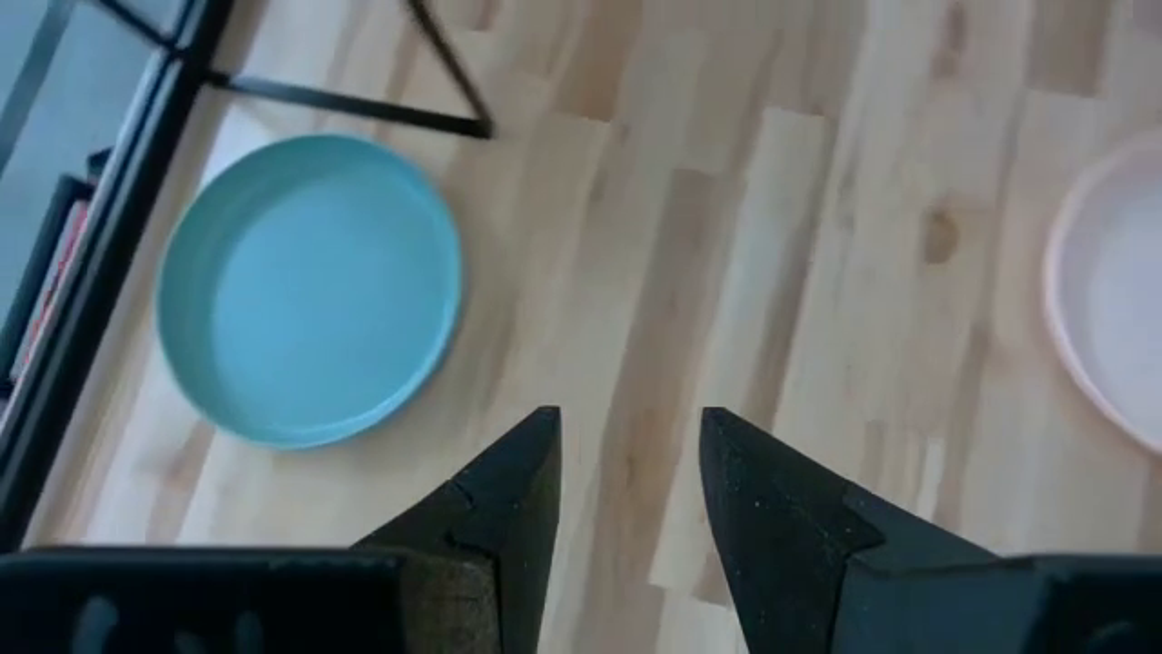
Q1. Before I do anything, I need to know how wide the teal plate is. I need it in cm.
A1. Roughly 18.4 cm.

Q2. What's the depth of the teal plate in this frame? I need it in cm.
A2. Roughly 35.6 cm.

